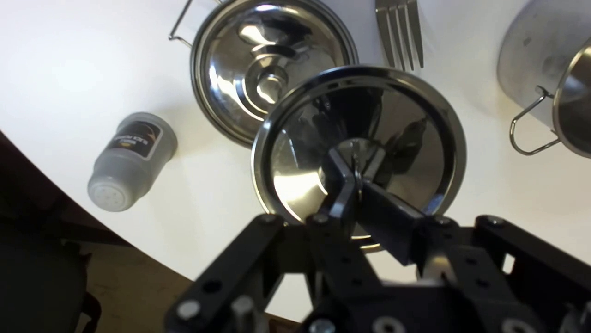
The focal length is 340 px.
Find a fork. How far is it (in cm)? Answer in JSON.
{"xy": [414, 27], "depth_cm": 21.2}
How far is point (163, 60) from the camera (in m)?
0.23
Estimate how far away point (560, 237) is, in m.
0.34
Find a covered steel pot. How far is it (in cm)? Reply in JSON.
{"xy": [277, 60], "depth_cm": 19.2}
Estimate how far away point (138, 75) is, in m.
0.24
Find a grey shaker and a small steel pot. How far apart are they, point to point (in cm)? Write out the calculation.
Grey shaker: pixel (133, 157), depth ≈ 23.2 cm
Small steel pot: pixel (531, 60), depth ≈ 19.7 cm
Gap in the image plane ≈ 25.4 cm
Depth gap = 23.2 − 19.7 = 3.5 cm
Total distance = √(gap in the image plane² + depth gap²) = √(25.4² + 3.5²) = 25.6 cm
